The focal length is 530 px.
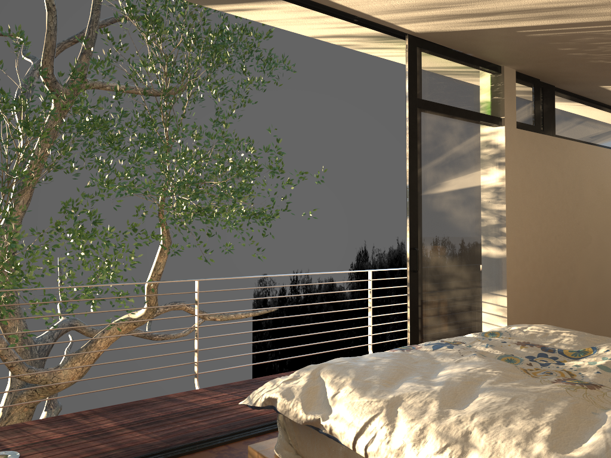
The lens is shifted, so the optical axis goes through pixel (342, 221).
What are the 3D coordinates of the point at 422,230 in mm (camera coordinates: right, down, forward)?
(560, 66, 3703)

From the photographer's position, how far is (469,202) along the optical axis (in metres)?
4.05

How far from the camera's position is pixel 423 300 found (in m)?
3.69

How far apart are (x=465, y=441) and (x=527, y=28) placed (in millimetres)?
2725

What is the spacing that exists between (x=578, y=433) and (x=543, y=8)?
237 cm

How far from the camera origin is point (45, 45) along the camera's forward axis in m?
9.18

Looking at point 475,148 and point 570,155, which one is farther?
point 570,155

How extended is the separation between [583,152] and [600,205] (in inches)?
23.5

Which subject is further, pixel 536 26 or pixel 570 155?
pixel 570 155

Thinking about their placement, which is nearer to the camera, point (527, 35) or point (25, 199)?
point (527, 35)

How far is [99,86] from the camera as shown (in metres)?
10.2

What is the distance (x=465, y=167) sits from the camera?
4023 mm

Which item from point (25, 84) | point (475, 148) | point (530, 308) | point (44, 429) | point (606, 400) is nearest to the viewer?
point (606, 400)

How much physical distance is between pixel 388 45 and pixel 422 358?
106 inches

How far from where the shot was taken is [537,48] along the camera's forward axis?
146 inches

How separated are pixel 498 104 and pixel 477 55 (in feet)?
1.51

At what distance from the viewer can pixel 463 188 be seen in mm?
4001

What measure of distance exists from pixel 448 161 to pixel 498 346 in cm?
186

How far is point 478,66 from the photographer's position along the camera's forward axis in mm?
4154

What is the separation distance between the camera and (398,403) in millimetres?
1617

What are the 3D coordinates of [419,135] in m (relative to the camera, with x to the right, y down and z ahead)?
(0.54, -0.61, 3.71)

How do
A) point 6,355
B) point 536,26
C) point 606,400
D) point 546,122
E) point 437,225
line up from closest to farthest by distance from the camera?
1. point 606,400
2. point 536,26
3. point 437,225
4. point 546,122
5. point 6,355

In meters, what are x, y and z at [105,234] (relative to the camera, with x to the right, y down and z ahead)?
(-2.70, 0.15, 6.02)
